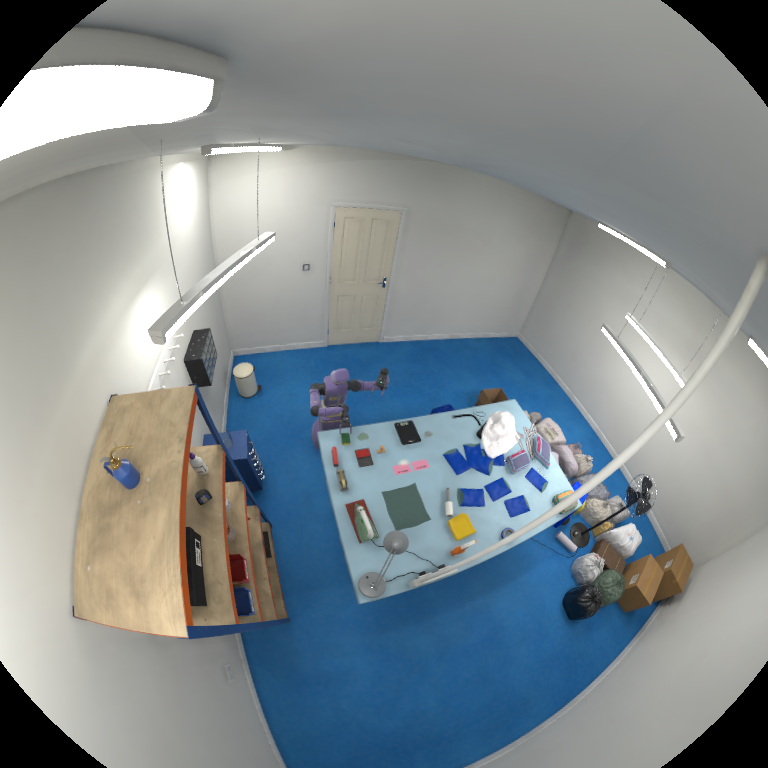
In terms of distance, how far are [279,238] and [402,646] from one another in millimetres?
4141

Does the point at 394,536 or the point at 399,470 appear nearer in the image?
the point at 394,536

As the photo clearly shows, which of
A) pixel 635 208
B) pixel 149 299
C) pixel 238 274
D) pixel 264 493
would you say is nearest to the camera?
pixel 635 208

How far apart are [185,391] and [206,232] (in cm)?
231.3

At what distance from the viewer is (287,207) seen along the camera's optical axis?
8.357ft

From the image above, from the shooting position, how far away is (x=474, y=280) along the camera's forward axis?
13.082 ft

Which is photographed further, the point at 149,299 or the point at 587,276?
the point at 587,276

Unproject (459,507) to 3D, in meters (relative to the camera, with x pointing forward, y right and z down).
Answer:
(1.861, 0.540, 0.883)

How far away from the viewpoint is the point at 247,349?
366.9 cm

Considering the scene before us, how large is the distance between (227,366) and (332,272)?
70.62 inches

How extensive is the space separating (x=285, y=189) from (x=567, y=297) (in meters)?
4.395

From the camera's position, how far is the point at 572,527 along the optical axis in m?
2.476

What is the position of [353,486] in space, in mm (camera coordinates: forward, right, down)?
(1879, -211, 708)

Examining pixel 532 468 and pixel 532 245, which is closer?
pixel 532 468

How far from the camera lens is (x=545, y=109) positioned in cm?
17.8

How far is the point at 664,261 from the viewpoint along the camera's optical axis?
1.443 metres

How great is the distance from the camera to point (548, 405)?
3.905 metres

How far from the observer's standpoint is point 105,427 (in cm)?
72.2

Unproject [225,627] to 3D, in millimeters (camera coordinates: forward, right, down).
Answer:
(602, -532, 818)

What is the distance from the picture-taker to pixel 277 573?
1.837 m

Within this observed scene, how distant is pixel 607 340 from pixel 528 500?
3.014m

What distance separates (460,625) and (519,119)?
290.7cm

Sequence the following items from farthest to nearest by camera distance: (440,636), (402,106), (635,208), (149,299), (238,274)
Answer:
(238,274)
(440,636)
(149,299)
(635,208)
(402,106)
